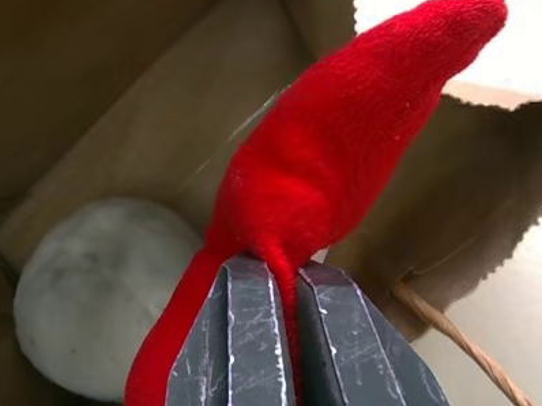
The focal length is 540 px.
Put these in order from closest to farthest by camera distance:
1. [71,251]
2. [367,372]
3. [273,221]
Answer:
[367,372], [273,221], [71,251]

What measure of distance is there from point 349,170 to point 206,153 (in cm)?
12.8

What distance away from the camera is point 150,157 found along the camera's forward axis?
0.707ft

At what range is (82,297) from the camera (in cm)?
17.2

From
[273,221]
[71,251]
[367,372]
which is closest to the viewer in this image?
[367,372]

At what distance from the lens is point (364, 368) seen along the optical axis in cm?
6.3

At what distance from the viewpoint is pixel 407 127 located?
3.87 inches

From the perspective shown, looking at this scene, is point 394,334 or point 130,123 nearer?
point 394,334

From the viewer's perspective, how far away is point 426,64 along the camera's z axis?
92 mm

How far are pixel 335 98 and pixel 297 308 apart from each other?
37 mm

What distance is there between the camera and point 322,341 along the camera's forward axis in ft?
0.219

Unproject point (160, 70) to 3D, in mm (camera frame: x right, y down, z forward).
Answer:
(-44, -52, 209)

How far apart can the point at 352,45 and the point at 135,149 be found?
13.6 centimetres

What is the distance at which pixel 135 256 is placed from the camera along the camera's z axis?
17.9cm

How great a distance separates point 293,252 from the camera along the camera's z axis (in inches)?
3.63

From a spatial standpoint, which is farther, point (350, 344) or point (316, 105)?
point (316, 105)

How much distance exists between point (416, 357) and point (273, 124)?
0.050m

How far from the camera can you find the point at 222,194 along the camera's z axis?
0.345ft

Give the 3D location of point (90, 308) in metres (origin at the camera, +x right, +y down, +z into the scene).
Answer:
(-0.059, 0.035, 0.171)

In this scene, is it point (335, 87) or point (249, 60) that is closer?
point (335, 87)

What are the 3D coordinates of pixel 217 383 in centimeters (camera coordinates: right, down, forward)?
(-0.6, 2.1, 6.1)

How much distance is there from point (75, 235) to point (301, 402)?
0.138m
